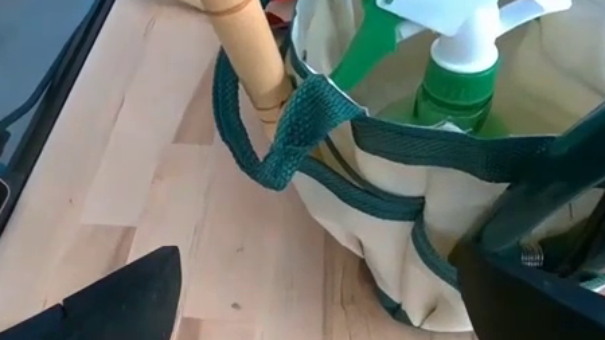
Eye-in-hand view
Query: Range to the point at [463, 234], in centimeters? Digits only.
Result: 15.2
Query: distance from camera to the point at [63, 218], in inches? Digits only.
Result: 11.5
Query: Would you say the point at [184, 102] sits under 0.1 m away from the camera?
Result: no
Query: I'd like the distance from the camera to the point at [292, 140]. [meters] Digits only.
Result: 0.141
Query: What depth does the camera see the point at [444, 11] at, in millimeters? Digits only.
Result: 149
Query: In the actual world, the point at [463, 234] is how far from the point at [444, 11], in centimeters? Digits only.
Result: 7.6
